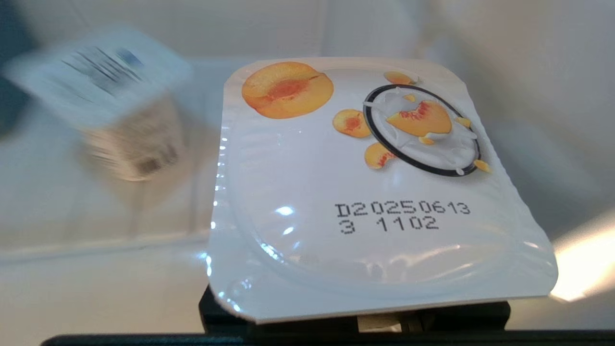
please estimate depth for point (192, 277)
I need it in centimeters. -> That's 18.5cm.
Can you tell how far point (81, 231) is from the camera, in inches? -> Approximately 7.6in.
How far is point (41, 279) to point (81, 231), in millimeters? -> Just about 31mm.
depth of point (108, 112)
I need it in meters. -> I'd estimate 0.178m.
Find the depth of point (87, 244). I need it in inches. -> Its depth is about 7.4in.
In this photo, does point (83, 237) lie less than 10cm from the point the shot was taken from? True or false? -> False
